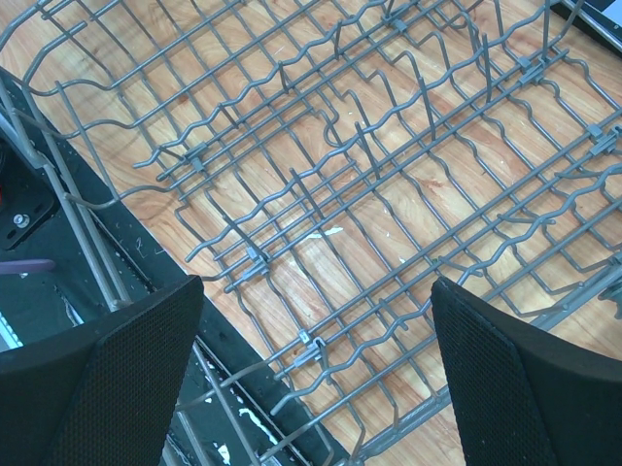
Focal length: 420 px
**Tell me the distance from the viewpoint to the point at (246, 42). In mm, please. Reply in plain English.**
The point at (246, 42) is at a depth of 431 millimeters.

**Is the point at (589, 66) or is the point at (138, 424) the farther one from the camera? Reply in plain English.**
Of the point at (589, 66) and the point at (138, 424), the more remote from the camera is the point at (589, 66).

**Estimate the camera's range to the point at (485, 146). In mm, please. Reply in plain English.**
The range from the camera to the point at (485, 146) is 350 millimeters.

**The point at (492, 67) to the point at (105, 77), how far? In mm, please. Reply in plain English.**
The point at (492, 67) and the point at (105, 77) are 395 millimeters apart.

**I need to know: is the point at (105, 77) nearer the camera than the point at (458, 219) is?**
no

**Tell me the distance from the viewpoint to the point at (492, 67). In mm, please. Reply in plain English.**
The distance from the camera to the point at (492, 67) comes out to 366 millimeters.

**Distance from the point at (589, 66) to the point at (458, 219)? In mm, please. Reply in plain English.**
The Euclidean distance from the point at (458, 219) to the point at (589, 66) measures 180 millimeters.

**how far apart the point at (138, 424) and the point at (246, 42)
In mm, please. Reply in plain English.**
The point at (246, 42) lies at a distance from the point at (138, 424) of about 407 millimeters.

